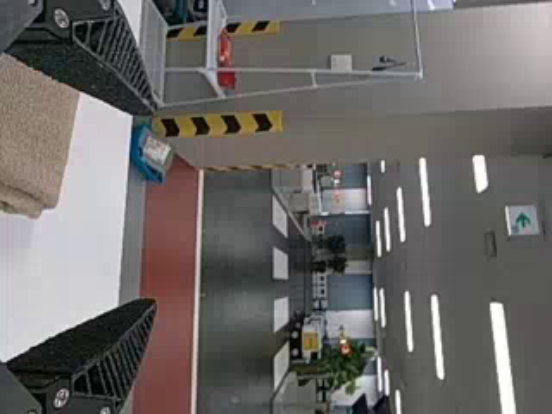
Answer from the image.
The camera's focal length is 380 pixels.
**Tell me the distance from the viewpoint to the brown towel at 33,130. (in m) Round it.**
The depth is 0.3 metres.

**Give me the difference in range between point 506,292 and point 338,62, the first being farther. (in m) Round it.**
1.2 metres behind.

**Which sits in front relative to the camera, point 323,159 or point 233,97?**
Point 233,97 is nearer.

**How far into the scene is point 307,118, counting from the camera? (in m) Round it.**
The depth is 2.2 metres.

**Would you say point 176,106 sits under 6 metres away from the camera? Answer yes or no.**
yes

